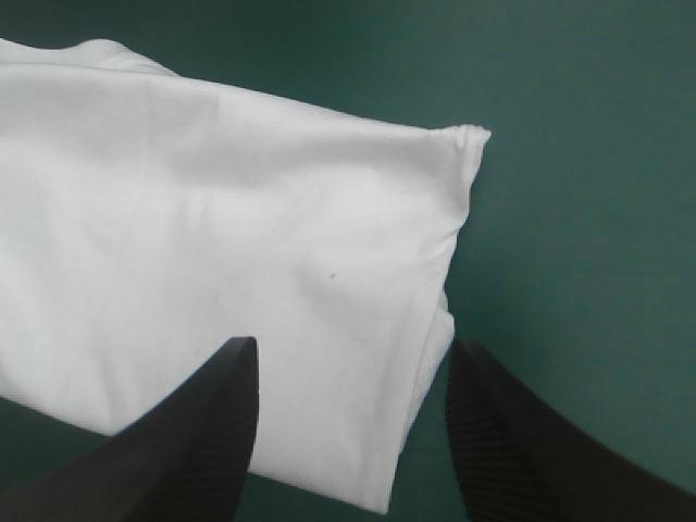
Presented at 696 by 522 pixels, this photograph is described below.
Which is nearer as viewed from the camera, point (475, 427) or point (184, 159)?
point (475, 427)

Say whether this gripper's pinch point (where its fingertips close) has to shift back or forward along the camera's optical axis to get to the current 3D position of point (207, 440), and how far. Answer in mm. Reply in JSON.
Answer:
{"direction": "back", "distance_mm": 38}

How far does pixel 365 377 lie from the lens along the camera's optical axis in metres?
0.245

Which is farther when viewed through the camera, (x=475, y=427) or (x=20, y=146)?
(x=20, y=146)

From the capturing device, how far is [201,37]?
10.79 inches

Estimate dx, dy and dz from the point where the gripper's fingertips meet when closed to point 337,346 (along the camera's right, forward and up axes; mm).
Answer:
(-6, 126, -19)

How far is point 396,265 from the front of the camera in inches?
9.46

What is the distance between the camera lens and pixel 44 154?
0.288 m

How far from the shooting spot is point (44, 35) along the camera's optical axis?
0.294 m

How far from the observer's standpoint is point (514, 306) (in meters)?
0.239

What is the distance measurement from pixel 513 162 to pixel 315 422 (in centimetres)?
14.9

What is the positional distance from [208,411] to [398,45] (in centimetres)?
20.9

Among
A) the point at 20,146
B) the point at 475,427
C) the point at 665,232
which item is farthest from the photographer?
the point at 20,146

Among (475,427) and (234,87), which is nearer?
(475,427)

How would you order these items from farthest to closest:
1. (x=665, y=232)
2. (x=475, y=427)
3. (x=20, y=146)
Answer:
1. (x=20, y=146)
2. (x=665, y=232)
3. (x=475, y=427)

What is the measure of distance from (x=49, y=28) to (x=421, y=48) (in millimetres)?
202

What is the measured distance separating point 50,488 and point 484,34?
23.9 cm

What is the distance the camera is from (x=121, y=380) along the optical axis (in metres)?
0.273

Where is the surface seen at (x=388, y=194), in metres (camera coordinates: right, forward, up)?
(0.019, 0.244, 0.019)

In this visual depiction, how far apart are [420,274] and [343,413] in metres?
0.073

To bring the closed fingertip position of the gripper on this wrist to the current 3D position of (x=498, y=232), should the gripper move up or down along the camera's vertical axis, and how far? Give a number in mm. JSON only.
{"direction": "up", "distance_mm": 34}

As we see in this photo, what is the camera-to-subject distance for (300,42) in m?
0.263

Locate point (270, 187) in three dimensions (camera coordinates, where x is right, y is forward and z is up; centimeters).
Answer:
(-3.7, 26.0, 2.3)

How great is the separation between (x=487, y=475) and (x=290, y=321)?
16.9 centimetres

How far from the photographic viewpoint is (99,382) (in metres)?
0.275

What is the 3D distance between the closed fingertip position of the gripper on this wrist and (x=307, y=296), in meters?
0.132

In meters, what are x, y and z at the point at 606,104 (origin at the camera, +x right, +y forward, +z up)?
(0.112, 0.234, 0.057)
